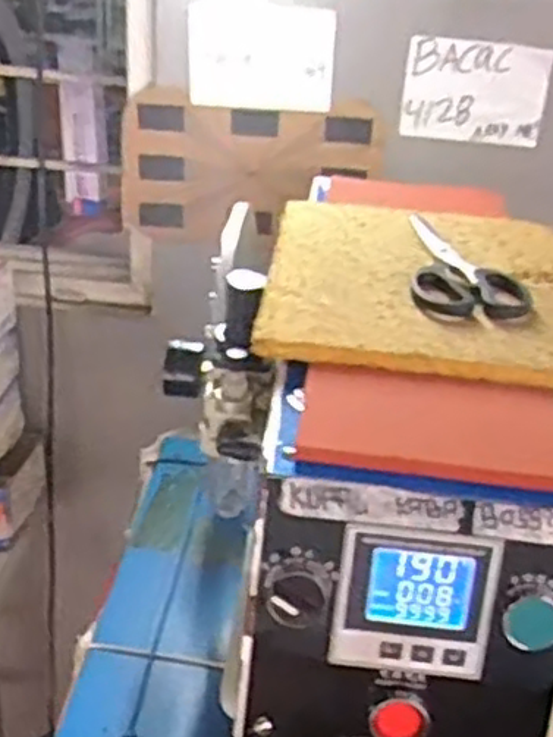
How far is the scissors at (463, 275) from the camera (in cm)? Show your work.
Edges: (409, 222), (534, 306)
Physical size across the line of sight: about 9.9 cm
Size in pixels = sqrt((534 - 409)^2 + (306 - 222)^2) = 151 px
Focal length: about 910 px
Depth = focal length * physical size / size in pixels = 910 * 9.9 / 151 = 59.7 cm
